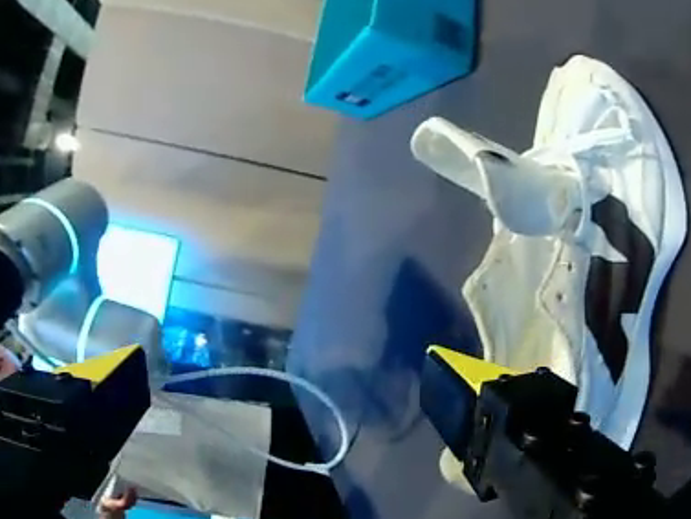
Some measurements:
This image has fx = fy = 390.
Who is nearer to the camera, point (585, 43) or point (230, 167)?
point (585, 43)
is point (288, 116) closer than 1000mm to the camera
Reply YES or NO.
NO
How far do you reckon point (35, 246) is from point (536, 393)? [mm]
379mm
Who is nearer to the camera, point (536, 393) or point (61, 4)?
point (536, 393)
